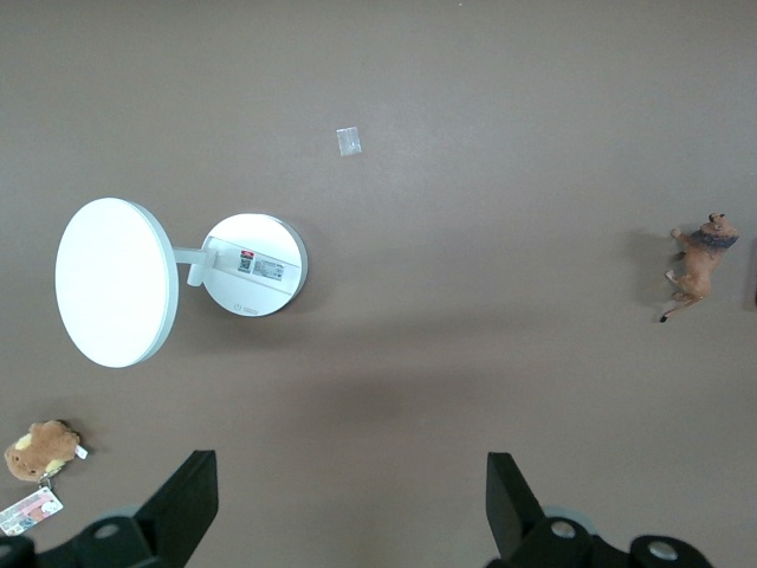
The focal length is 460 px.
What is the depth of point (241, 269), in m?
0.519
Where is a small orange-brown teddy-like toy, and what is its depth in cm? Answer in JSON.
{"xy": [45, 449], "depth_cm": 55.3}
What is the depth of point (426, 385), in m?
0.564
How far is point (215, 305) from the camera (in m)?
0.555
